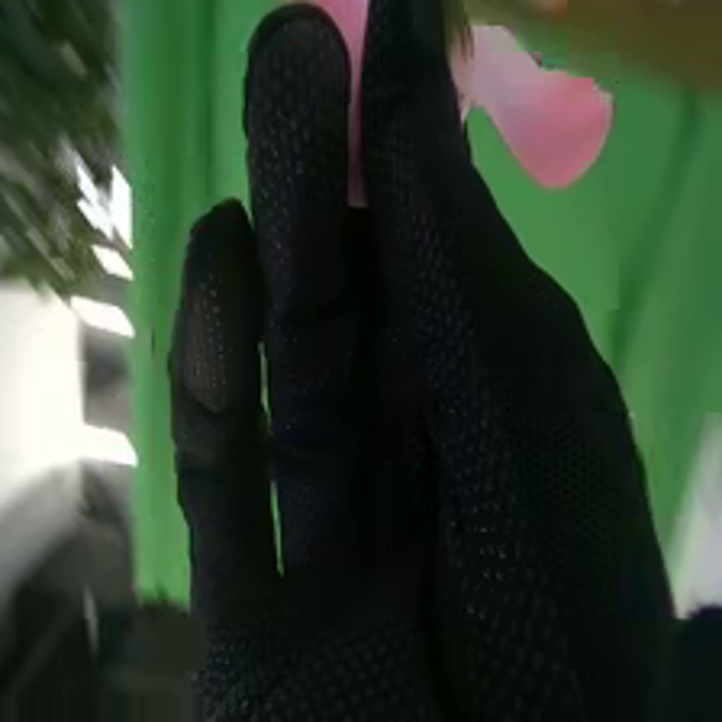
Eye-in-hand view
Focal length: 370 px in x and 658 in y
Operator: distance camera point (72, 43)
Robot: 218 centimetres
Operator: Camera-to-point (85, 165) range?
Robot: 237 centimetres
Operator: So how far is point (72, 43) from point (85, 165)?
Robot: 41 centimetres
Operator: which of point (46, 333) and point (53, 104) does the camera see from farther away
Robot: Point (46, 333)
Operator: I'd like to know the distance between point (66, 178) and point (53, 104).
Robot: 25 centimetres
